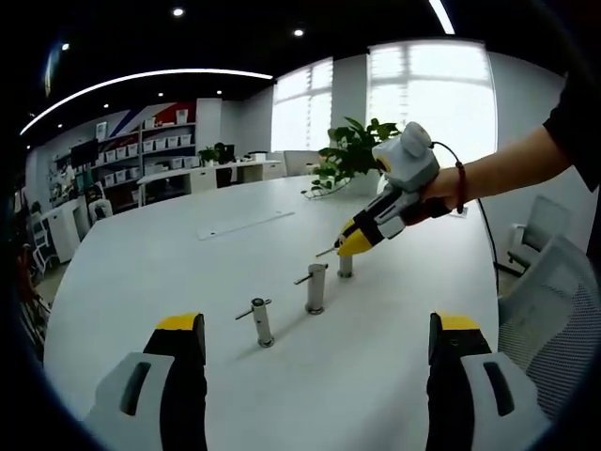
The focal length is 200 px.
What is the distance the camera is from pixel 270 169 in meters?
3.353

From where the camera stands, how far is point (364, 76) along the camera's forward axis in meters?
2.260

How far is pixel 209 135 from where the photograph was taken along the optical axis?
14.613 ft

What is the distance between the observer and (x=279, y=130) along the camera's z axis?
4119mm

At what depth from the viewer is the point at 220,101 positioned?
431.7 cm

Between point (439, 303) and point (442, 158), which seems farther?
point (442, 158)

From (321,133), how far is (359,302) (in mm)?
3522

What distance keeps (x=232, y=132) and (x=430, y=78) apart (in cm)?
523.1

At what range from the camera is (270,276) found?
311 mm

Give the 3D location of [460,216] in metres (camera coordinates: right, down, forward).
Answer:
(0.638, -0.053, 0.687)

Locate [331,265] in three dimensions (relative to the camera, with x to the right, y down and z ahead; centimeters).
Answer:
(3.4, 6.5, 35.0)

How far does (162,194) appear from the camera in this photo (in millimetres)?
3133

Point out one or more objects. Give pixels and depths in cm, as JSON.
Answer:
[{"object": "pins", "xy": [261, 322], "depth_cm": 17.2}]

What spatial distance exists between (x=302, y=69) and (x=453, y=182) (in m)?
4.428

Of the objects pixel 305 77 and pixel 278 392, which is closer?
pixel 278 392

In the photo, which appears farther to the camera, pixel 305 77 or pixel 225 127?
pixel 225 127

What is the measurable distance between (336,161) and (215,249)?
2.160ft

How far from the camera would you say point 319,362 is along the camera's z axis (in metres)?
0.172
